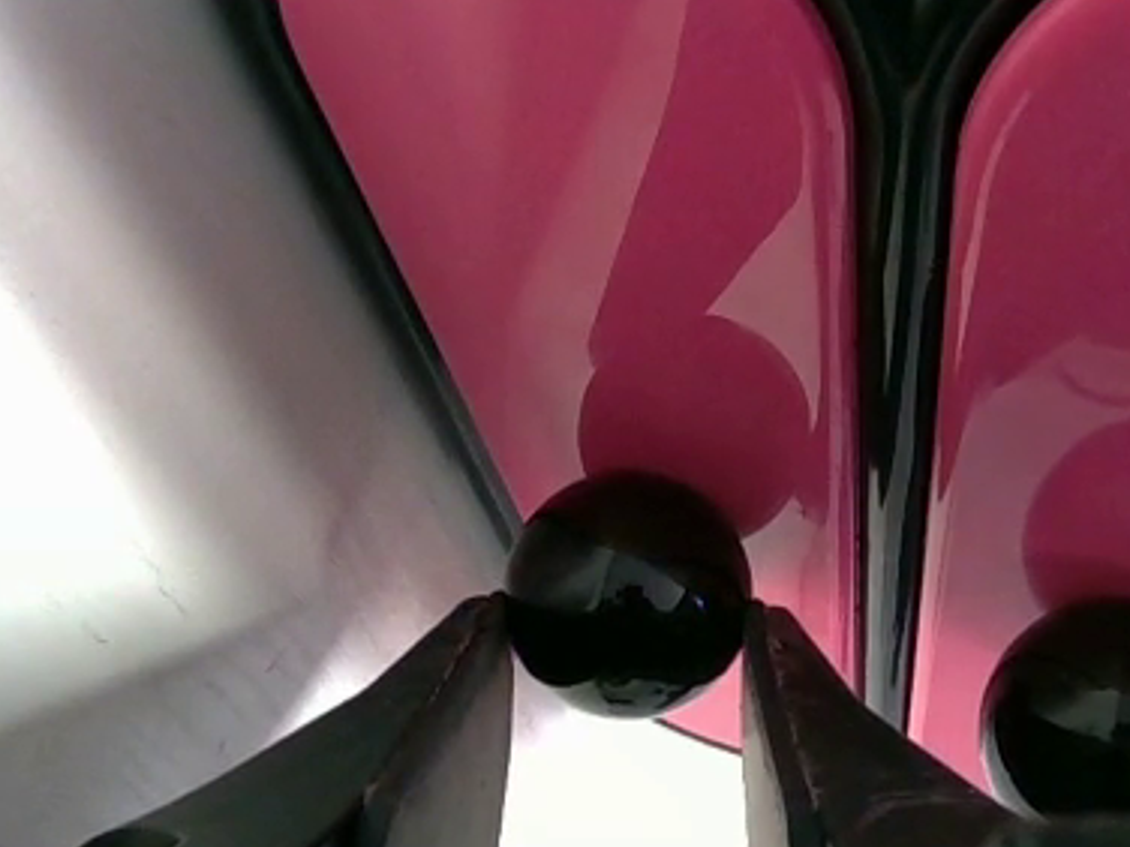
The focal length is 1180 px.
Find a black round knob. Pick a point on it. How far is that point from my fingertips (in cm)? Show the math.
Where the fingertips would meet: at (626, 627), depth: about 14.9 cm
Black round knob: at (626, 587), depth: about 13.4 cm
Forward = object depth - fingertip depth = 13.4 - 14.9 = -1.5 cm
Right of the fingertips: about 0.1 cm
Down from the fingertips: about -0.6 cm
Straight-line distance = sqrt(forward^2 + right^2 + down^2) = sqrt((-1.5)^2 + 0.1^2 + (-0.6)^2) = 1.6 cm
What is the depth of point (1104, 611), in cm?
12.6
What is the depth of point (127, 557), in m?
0.11
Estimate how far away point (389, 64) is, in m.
0.10
